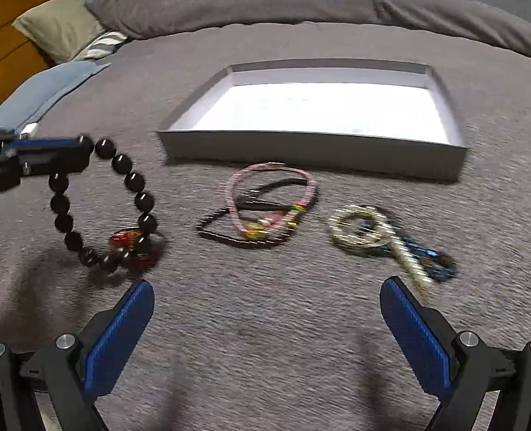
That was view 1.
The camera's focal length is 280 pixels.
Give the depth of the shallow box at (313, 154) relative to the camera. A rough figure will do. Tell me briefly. Depth: 22 centimeters.
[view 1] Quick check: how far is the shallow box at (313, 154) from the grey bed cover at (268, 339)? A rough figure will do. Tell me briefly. About 15 centimeters.
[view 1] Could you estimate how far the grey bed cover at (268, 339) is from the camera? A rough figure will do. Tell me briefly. 15 centimeters, roughly.
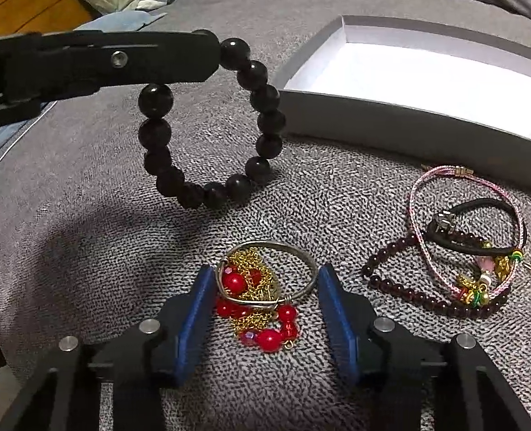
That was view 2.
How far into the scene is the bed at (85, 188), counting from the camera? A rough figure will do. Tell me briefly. 20 centimeters, roughly.
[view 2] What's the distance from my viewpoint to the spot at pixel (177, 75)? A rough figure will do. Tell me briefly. Depth: 8 centimeters.
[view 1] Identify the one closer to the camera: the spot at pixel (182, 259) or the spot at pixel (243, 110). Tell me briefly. That's the spot at pixel (182, 259).
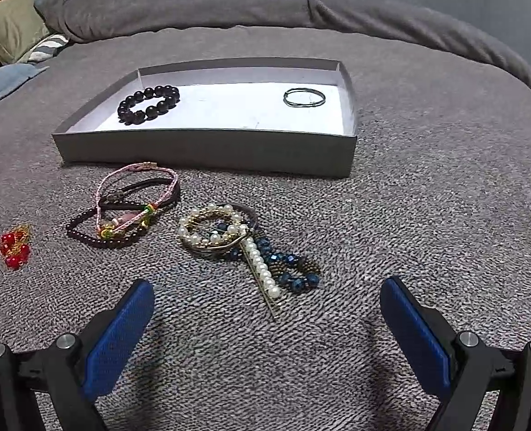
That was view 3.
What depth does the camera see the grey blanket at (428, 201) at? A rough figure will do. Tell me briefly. About 18 centimeters.
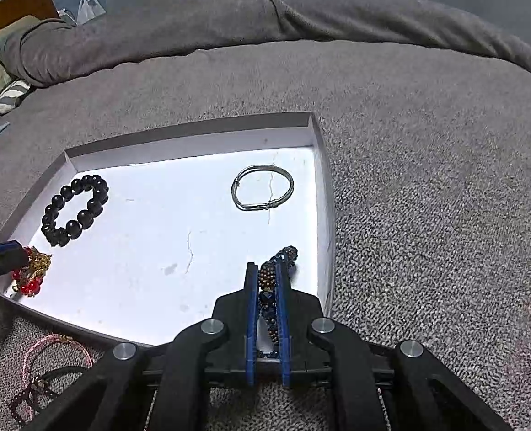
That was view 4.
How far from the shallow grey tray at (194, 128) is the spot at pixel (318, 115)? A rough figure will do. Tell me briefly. My estimate is 13 centimeters.
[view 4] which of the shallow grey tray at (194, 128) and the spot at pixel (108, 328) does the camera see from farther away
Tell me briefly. The shallow grey tray at (194, 128) is the farther one.
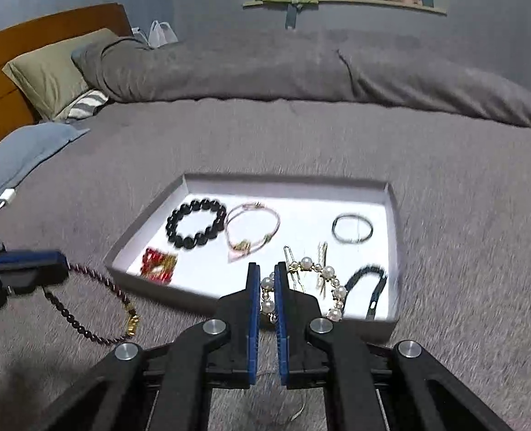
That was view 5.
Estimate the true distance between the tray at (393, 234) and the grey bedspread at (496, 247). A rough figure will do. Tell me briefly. Looks like 14 centimeters.
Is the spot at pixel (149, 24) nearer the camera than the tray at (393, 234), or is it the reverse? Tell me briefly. The tray at (393, 234) is the nearer one.
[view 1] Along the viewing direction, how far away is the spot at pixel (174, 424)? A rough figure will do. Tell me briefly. Looks like 12 centimeters.
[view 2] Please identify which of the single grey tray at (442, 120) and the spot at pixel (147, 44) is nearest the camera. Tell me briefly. The spot at pixel (147, 44) is nearer the lens.
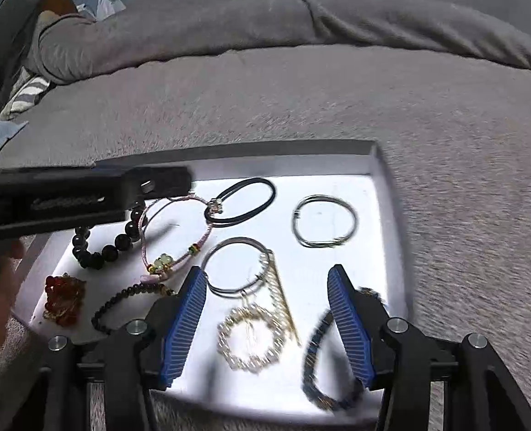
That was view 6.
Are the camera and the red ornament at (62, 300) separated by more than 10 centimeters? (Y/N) Y
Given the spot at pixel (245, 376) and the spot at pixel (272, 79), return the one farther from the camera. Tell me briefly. The spot at pixel (272, 79) lies farther out.
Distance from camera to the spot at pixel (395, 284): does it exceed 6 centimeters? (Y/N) Y
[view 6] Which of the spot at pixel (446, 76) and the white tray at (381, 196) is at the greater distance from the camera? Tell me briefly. the spot at pixel (446, 76)
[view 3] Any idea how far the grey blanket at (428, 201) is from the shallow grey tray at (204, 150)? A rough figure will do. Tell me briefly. It's about 17 centimeters.
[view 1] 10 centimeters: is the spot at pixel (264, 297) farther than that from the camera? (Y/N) Y
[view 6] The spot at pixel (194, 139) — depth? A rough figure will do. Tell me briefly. I'd estimate 31 centimeters.
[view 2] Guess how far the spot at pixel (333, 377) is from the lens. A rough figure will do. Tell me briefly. It's roughly 9 centimeters from the lens.
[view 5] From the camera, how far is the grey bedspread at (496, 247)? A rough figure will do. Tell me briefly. Estimated at 25 centimeters.
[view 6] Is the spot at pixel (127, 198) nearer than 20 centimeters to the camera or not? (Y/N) Y
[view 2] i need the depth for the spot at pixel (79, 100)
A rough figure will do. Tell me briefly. Looks like 38 centimeters.
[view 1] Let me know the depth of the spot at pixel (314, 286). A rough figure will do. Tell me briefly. It's about 16 centimeters away.
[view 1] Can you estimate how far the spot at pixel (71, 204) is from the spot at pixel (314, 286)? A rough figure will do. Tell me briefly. About 27 centimeters, straight-line.
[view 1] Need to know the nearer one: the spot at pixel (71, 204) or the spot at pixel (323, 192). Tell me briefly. The spot at pixel (323, 192) is nearer the lens.
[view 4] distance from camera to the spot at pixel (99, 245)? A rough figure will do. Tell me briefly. About 20 centimeters.
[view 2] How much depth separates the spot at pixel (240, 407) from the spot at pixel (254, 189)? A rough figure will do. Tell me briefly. The spot at pixel (254, 189) is 7 centimeters farther back.
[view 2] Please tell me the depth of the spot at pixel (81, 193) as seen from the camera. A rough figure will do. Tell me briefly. That's 20 centimeters.
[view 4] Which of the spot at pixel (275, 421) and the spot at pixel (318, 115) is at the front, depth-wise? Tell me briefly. Pretty sure it's the spot at pixel (275, 421).
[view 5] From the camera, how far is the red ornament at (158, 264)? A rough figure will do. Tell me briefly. Roughly 30 centimeters from the viewpoint.
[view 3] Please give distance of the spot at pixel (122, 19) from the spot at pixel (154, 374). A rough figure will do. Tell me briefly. About 103 centimeters apart.
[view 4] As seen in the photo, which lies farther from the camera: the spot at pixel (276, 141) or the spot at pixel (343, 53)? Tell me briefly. The spot at pixel (343, 53) is further.
